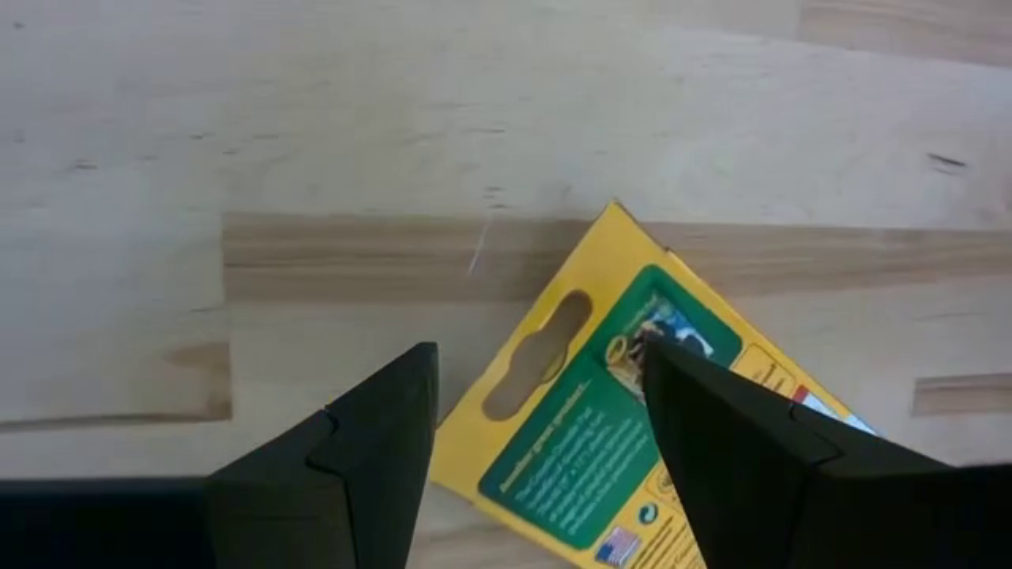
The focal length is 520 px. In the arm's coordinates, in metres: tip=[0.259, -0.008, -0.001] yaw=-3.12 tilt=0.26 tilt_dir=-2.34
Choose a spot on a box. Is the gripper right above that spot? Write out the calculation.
Box: pixel (557, 467)
Where the gripper would land: (552, 369)
Offset right in the picture ≈ 0.002 m
Offset up in the picture ≈ -0.023 m
Picture right, in the arm's axes = (cos(yaw), sin(yaw)) = (cos(-3.12), sin(-3.12)) = (-1.000, -0.022)
Picture up, in the arm's axes = (-sin(yaw), cos(yaw)) = (0.022, -1.000)
Move = offset right × picture right + offset up × picture up = 0.002 × (-1.000, -0.022) + (-0.023) × (0.022, -1.000) = (-0.003, 0.023) m
Target = tip + move = (0.259, -0.008) + (-0.003, 0.023) = (0.256, 0.015) m
Distance to move = √((-0.003)² + 0.023²) = 0.023 m
Lined up (within 0.02 m)? 0.023 ≥ 0.02, so no
